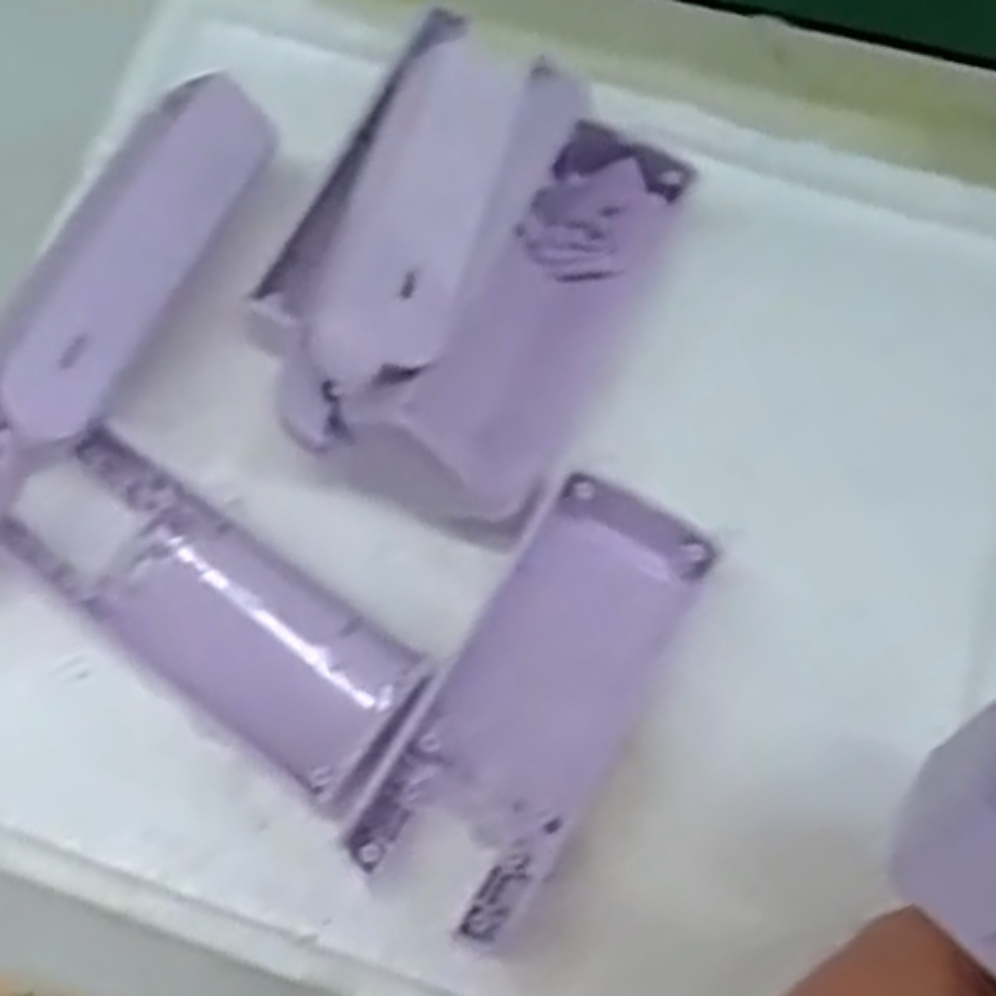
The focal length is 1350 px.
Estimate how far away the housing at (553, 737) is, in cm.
31.8
